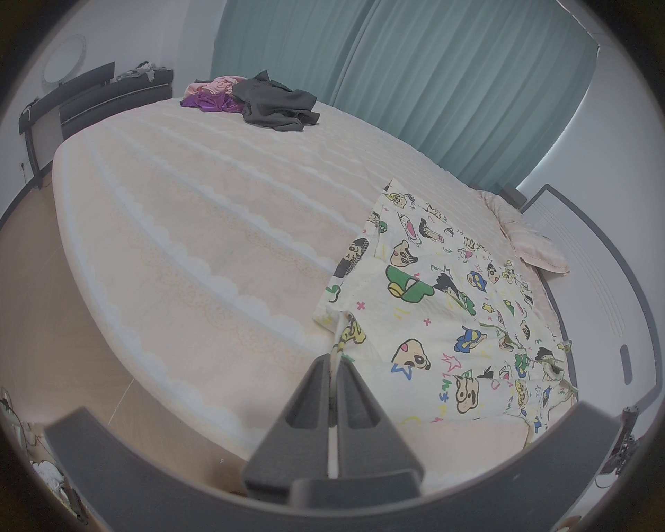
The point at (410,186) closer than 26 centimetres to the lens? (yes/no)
No.
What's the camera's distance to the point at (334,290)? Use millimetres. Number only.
153
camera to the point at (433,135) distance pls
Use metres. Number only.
1.085
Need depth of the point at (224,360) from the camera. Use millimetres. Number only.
98
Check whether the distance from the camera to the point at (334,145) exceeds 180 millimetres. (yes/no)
Yes.
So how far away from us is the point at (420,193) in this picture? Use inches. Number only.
16.5
